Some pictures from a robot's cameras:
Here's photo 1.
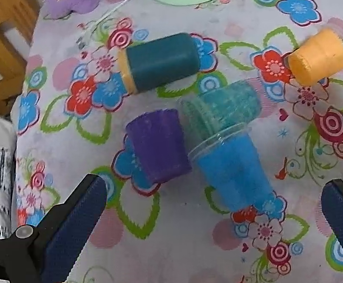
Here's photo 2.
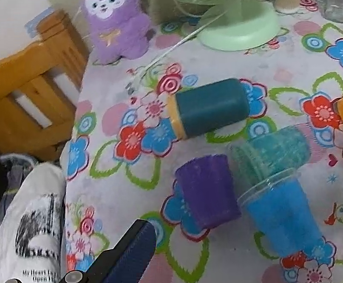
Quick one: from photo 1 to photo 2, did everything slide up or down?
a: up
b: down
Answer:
b
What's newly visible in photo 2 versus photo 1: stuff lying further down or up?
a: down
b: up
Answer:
b
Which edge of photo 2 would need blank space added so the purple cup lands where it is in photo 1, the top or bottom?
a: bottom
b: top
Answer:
a
